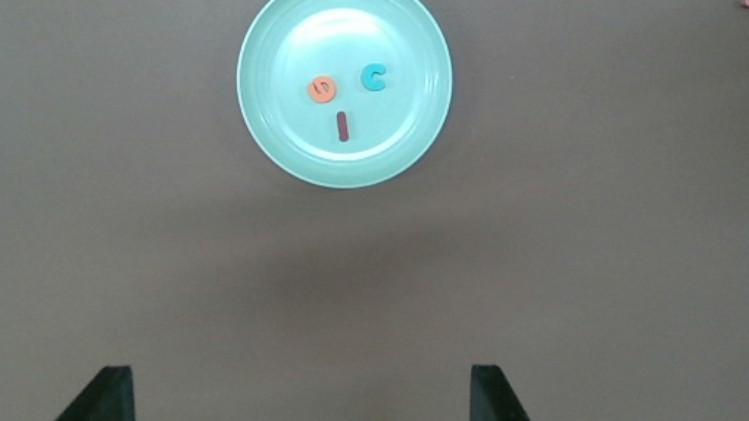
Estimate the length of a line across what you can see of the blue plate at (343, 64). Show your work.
Real size ≈ 19.6 cm
Edge pixels: (237, 79), (451, 79)
Size in pixels = 451 − 237 = 214 px
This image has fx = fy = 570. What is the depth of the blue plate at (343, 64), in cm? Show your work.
Depth = focal length × real size ÷ size in pixels = 570 × 19.6 ÷ 214 = 52.2 cm
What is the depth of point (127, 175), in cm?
56.1
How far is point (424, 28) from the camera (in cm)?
51.9
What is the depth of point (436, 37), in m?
0.52
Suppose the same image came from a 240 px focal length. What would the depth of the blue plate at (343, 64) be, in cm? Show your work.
Depth = focal length × real size ÷ size in pixels = 240 × 19.6 ÷ 214 = 22.0 cm
